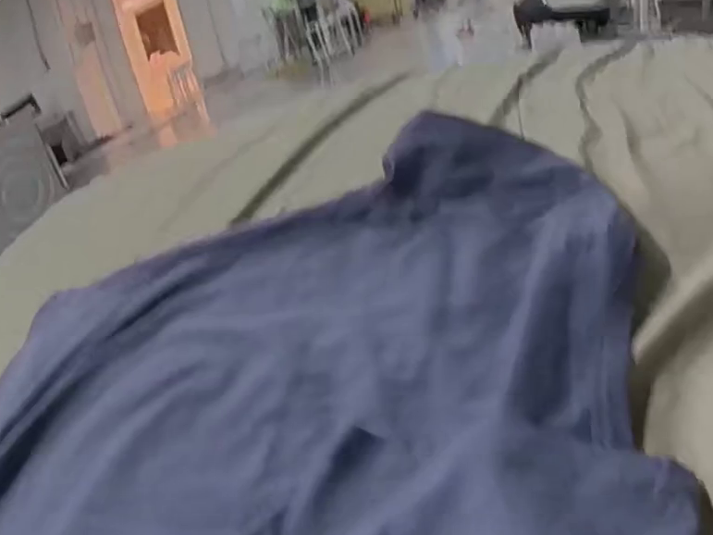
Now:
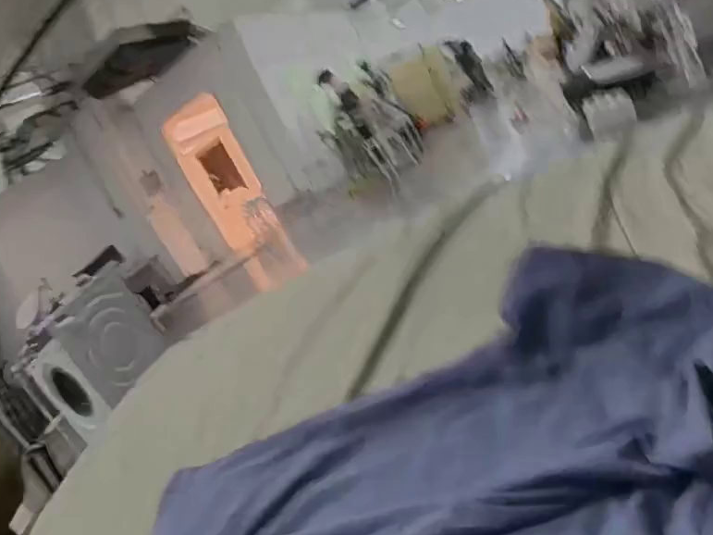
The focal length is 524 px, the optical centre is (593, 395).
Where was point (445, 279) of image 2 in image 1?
[344, 141]
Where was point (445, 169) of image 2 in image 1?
[377, 62]
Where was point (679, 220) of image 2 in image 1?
[574, 118]
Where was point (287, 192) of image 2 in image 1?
[215, 65]
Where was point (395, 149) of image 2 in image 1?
[333, 37]
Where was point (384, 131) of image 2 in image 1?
[327, 17]
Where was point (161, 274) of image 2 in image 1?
[74, 131]
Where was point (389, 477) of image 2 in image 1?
[246, 292]
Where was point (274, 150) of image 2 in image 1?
[213, 19]
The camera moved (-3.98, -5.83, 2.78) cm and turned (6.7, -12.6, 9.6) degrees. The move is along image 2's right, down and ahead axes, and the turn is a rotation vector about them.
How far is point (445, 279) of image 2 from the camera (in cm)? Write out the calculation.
Match in image 1: (344, 141)
Lens distortion: too large to triangulate
Estimated depth ≈ 64.2 cm
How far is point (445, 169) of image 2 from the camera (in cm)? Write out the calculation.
Match in image 1: (377, 62)
Lens distortion: too large to triangulate
Estimated depth ≈ 409.7 cm
